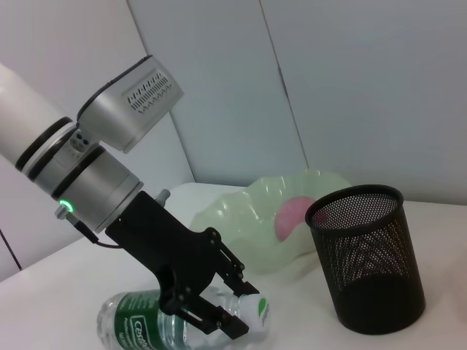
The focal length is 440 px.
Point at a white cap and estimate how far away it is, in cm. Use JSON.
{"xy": [255, 313], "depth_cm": 40.1}
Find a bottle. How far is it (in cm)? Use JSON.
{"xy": [132, 324], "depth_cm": 42.0}
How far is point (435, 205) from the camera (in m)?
0.546
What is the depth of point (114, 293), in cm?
60.6
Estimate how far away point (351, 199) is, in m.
0.415
